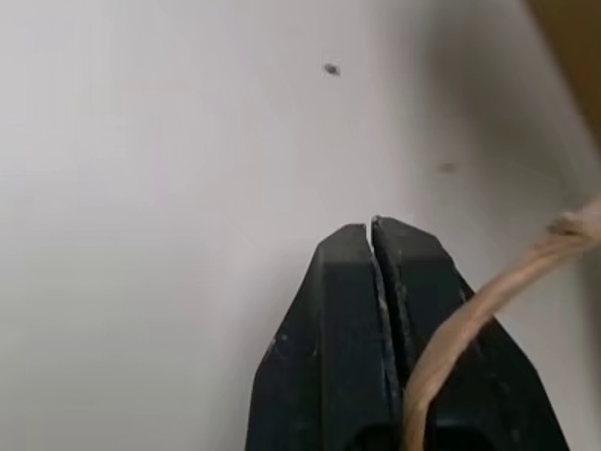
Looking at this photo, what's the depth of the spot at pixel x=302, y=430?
roughly 6.2 centimetres
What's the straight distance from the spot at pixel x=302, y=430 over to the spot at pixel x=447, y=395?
roughly 1.5 centimetres
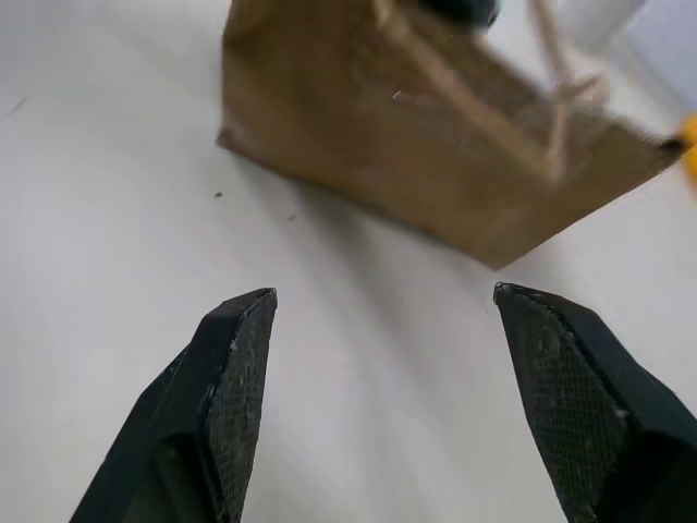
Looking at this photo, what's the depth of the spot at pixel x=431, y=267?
roughly 25.6 centimetres
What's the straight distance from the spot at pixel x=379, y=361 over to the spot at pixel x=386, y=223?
roughly 8.8 centimetres
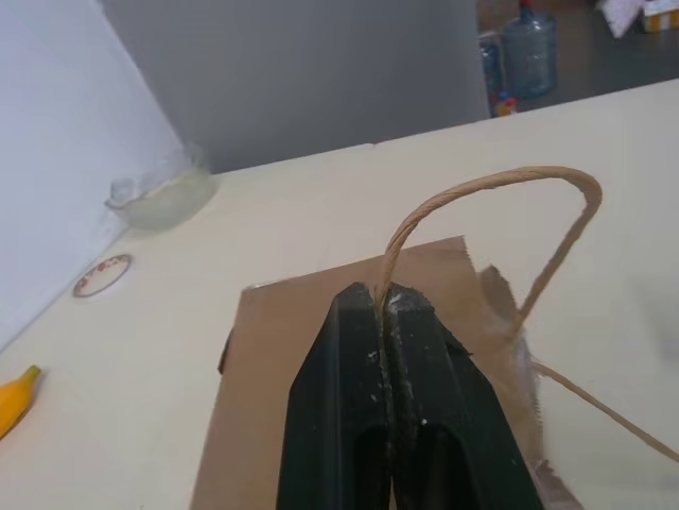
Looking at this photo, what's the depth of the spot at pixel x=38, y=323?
roughly 55.2 centimetres
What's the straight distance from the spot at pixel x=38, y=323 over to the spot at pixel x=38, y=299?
roughly 3.9 centimetres
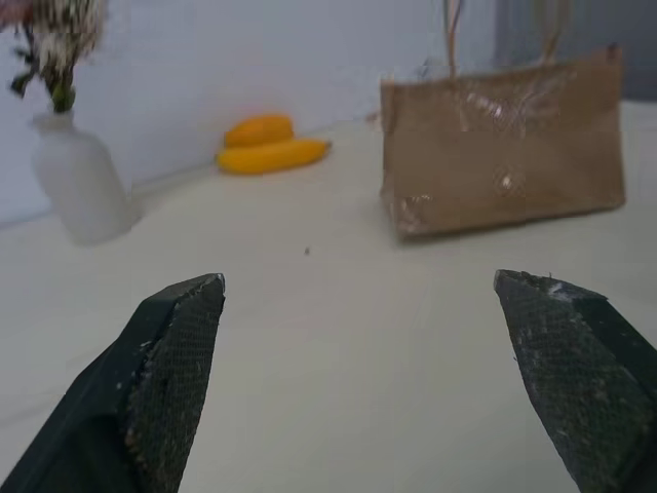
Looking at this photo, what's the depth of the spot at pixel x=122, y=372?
roughly 6.1 centimetres
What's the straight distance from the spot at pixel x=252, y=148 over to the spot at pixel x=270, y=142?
roughly 3.1 centimetres
